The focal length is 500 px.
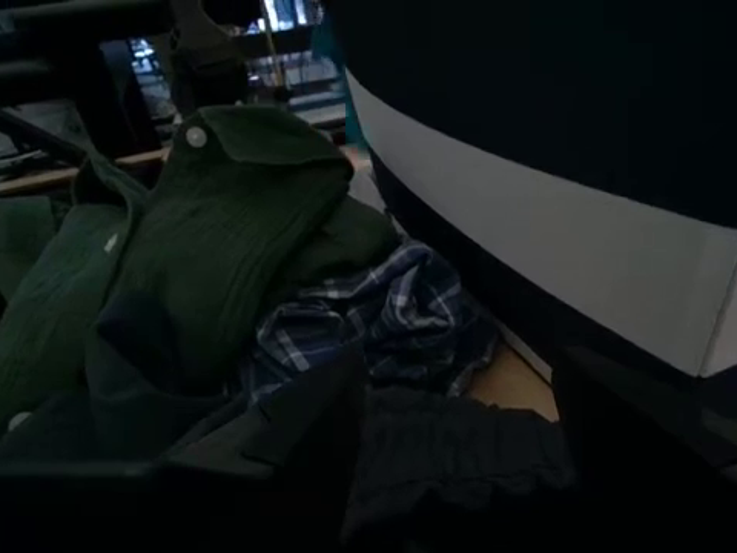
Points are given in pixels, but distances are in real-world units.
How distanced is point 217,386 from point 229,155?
0.13 m

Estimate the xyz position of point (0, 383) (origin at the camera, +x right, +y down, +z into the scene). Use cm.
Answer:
(-16.7, 4.9, 23.9)

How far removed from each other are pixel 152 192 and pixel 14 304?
0.294ft

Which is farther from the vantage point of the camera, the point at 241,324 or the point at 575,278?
the point at 241,324

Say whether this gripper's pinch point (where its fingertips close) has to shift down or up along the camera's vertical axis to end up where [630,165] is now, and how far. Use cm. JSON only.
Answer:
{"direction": "up", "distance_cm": 5.3}

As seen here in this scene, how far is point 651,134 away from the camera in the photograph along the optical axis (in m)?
0.13

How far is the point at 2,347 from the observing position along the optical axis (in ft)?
0.82

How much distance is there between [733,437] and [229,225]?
26.1 centimetres

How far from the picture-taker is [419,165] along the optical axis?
28.8 cm

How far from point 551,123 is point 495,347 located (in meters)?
0.18

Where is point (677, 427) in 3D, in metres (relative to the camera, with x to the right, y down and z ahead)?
(0.042, 0.020, 0.063)

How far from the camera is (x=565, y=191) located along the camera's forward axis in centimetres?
17.7

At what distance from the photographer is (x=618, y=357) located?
7.93 inches

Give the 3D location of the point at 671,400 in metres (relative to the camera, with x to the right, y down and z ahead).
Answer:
(0.047, 0.019, 0.072)

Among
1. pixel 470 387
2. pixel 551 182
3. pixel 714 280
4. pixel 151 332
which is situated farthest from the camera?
pixel 470 387

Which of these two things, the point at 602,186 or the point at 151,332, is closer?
the point at 602,186

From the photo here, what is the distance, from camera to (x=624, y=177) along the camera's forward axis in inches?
5.91

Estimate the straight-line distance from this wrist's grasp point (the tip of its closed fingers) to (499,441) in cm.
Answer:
7.5

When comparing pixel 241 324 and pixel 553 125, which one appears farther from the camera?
pixel 241 324

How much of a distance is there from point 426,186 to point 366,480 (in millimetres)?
188

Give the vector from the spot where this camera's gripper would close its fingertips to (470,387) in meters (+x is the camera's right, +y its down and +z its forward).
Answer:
(0.043, 0.049, 0.192)

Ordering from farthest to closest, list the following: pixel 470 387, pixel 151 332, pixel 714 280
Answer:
pixel 470 387
pixel 151 332
pixel 714 280

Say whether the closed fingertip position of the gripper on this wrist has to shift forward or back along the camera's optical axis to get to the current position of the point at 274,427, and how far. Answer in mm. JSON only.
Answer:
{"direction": "back", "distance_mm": 39}

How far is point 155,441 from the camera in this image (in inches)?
7.07

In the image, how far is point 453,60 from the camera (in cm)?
20.2

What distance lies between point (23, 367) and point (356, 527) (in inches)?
7.42

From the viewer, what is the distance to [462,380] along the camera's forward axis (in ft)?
0.96
